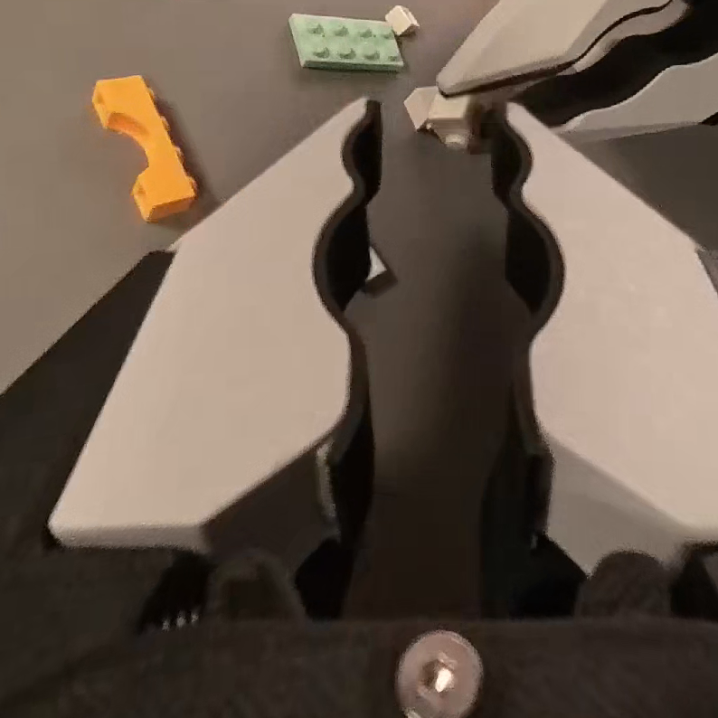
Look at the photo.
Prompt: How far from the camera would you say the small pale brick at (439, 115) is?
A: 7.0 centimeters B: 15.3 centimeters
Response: B

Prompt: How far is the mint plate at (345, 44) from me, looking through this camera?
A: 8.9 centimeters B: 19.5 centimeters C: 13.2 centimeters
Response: B

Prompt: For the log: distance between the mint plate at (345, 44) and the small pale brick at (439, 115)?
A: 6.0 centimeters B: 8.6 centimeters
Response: A

